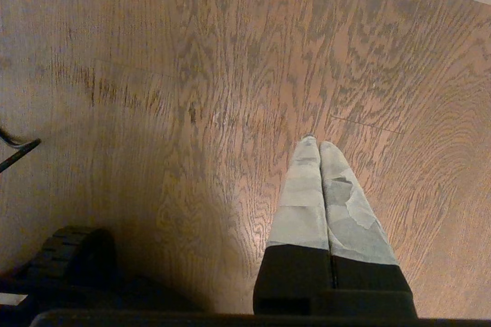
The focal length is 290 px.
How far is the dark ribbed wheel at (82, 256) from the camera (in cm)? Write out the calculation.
Real size ≈ 12.1 cm
Endpoints: (39, 251), (115, 260)
Apparent size = √((115 − 39)² + (260 − 251)²) = 77 px
Depth = focal length × real size / apparent size = 290 × 12.1 / 77 = 45.6 cm
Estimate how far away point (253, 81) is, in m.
0.45
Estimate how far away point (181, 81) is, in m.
0.45
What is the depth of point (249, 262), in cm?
55.0
